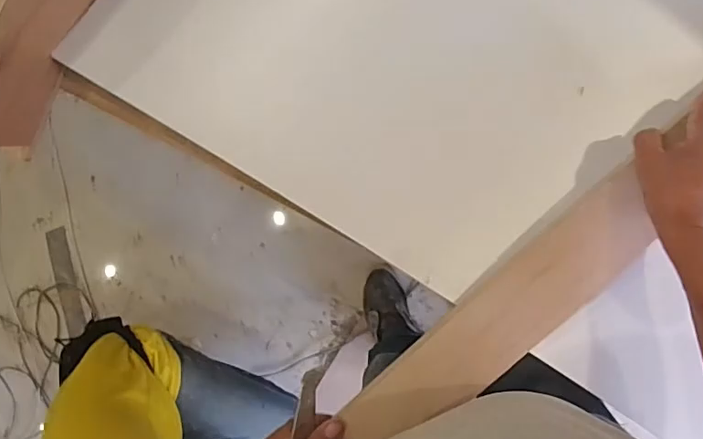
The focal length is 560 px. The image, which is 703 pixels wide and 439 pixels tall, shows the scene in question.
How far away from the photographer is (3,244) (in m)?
1.430

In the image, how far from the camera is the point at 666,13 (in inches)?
19.52

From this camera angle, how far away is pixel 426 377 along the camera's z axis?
0.513 metres

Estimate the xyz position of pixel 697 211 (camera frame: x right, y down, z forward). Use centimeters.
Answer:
(28.3, -1.9, 40.4)

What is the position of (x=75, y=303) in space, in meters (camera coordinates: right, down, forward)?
(-0.777, 0.190, 1.421)

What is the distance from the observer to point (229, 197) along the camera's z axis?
1.368m

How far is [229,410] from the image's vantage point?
1.127 metres

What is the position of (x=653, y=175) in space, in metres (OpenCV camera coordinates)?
(0.252, -0.047, 0.430)

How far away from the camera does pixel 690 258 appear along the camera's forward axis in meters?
0.398

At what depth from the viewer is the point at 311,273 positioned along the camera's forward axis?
52.88 inches

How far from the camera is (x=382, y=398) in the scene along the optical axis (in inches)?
20.61

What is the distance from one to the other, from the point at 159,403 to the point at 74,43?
2.328ft

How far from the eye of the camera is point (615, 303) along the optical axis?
0.518 m
